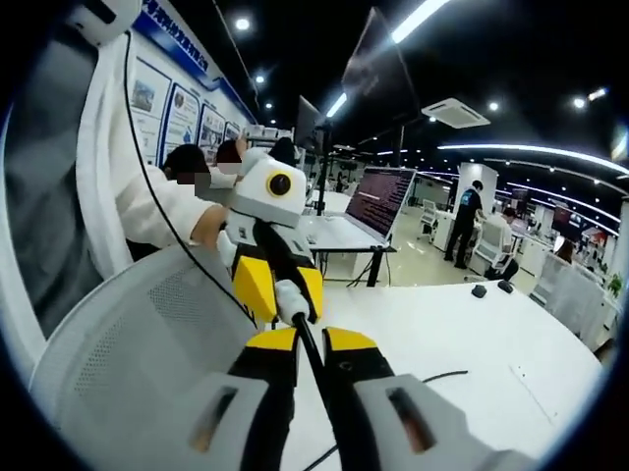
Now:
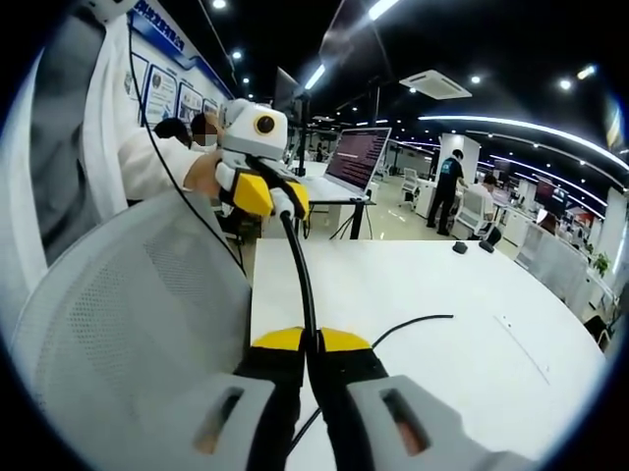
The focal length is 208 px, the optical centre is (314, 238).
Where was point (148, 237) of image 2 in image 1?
[151, 299]
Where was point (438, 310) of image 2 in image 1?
[453, 366]
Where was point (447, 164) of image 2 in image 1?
[467, 195]
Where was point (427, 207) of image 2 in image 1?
[445, 240]
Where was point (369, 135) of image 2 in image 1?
[392, 176]
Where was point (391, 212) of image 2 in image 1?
[409, 244]
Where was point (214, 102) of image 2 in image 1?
[237, 126]
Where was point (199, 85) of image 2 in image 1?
[221, 108]
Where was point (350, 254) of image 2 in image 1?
[367, 305]
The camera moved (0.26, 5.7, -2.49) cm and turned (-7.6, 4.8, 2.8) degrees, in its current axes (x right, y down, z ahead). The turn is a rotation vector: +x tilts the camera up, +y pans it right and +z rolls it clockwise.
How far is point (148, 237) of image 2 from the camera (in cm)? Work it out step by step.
In image 1: (151, 299)
Lens distortion: too large to triangulate
Estimated depth ≈ 19.5 cm
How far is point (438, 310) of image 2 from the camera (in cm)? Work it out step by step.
In image 1: (453, 366)
Lens distortion: too large to triangulate
Estimated depth ≈ 40.0 cm
